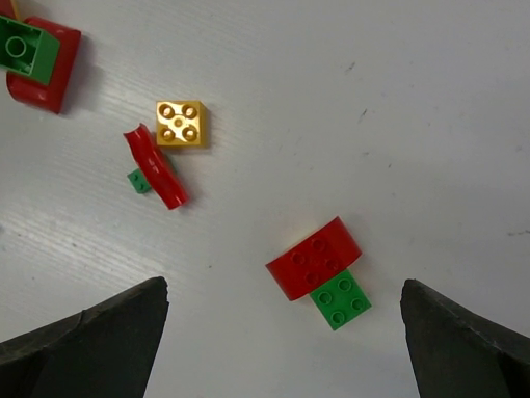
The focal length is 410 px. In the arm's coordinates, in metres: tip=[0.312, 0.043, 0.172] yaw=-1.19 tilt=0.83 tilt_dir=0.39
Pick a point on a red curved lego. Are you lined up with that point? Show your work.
Red curved lego: at (313, 262)
Spot straight below the gripper: (292, 256)
Offset right in the image ~ 0.014 m
Offset up in the image ~ -0.003 m
Image right, in the arm's axes = (cos(yaw), sin(yaw)) = (cos(-1.19), sin(-1.19)) = (0.372, -0.928)
Image up, in the arm's axes = (-sin(yaw), cos(yaw)) = (0.928, 0.372)
Move = offset right * image right + offset up * image up = 0.014 * (0.372, -0.928) + (-0.003) * (0.928, 0.372) = (0.002, -0.014) m
Goal = tip + move = (0.312, 0.043) + (0.002, -0.014) = (0.314, 0.029) m
Length of the move = sqrt(0.002**2 + (-0.014)**2) = 0.014 m
Lined up (within 0.02 m)? 0.014 < 0.02, so yes
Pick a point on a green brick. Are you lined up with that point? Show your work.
Green brick: at (341, 298)
Spot straight below the gripper: (292, 256)
Offset right in the image ~ 0.033 m
Offset up in the image ~ -0.028 m
Image right, in the arm's axes = (cos(yaw), sin(yaw)) = (cos(-1.19), sin(-1.19)) = (0.372, -0.928)
Image up, in the arm's axes = (-sin(yaw), cos(yaw)) = (0.928, 0.372)
Move = offset right * image right + offset up * image up = 0.033 * (0.372, -0.928) + (-0.028) * (0.928, 0.372) = (-0.014, -0.041) m
Goal = tip + move = (0.312, 0.043) + (-0.014, -0.041) = (0.298, 0.002) m
Length of the move = sqrt((-0.014)**2 + (-0.041)**2) = 0.043 m
Lined up (within 0.02 m)? 0.043 >= 0.02, so no
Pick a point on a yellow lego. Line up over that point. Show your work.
Yellow lego: at (181, 118)
Spot straight below the gripper: (292, 256)
Offset right in the image ~ -0.079 m
Offset up in the image ~ 0.096 m
Image right, in the arm's axes = (cos(yaw), sin(yaw)) = (cos(-1.19), sin(-1.19)) = (0.372, -0.928)
Image up, in the arm's axes = (-sin(yaw), cos(yaw)) = (0.928, 0.372)
Move = offset right * image right + offset up * image up = -0.079 * (0.372, -0.928) + 0.096 * (0.928, 0.372) = (0.060, 0.109) m
Goal = tip + move = (0.312, 0.043) + (0.060, 0.109) = (0.372, 0.152) m
Length of the move = sqrt(0.060**2 + 0.109**2) = 0.124 m
Lined up before the move (within 0.02 m)? 0.124 >= 0.02, so no
